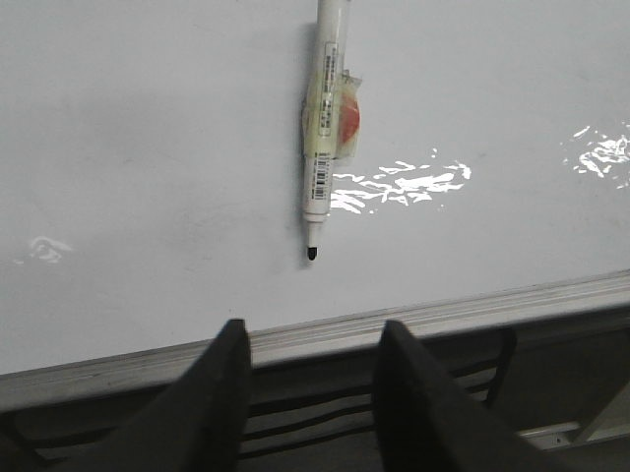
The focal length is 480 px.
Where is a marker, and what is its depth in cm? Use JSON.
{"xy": [322, 108], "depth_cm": 23.9}
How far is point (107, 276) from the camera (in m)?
0.264
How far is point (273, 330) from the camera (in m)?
0.274
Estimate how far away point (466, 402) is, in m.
0.080
